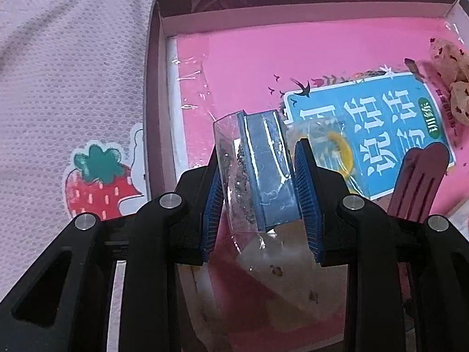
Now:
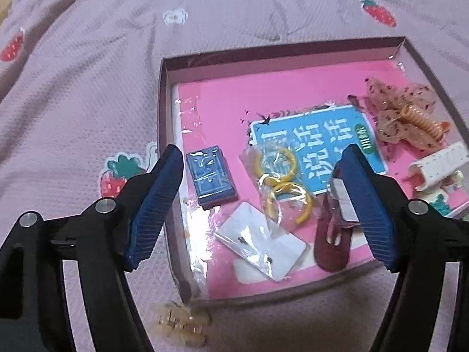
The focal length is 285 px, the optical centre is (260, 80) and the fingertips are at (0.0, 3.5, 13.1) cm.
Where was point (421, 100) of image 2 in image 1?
out of view
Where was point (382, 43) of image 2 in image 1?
out of view
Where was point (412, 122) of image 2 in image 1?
out of view
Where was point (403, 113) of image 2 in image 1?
out of view
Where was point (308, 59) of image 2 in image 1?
[353, 7]
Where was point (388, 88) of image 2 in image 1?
[461, 54]
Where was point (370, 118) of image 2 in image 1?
[433, 91]
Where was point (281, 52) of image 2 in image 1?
out of view
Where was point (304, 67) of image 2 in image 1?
[348, 19]
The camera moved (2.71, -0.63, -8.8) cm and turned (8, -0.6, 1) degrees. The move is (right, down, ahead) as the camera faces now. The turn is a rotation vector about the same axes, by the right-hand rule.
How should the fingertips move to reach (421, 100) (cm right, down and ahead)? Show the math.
Same point in image 1: out of view, so can't triangulate
Depth by eye ≈ 27.6 cm
Right of the camera ≈ 17.7 cm
Down from the camera ≈ 2.2 cm
Offset = (right, down, depth) - fingertips = (17.7, 2.2, 27.6) - (0.0, 3.5, 13.1) = (17.7, -1.3, 14.5) cm
Between the fingers? no
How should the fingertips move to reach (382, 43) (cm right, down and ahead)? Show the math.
Same point in image 1: out of view, so can't triangulate
Depth by eye ≈ 33.5 cm
Right of the camera ≈ 15.5 cm
Down from the camera ≈ -4.7 cm
Offset = (right, down, depth) - fingertips = (15.5, -4.7, 33.5) - (0.0, 3.5, 13.1) = (15.5, -8.2, 20.4) cm
Between the fingers? no
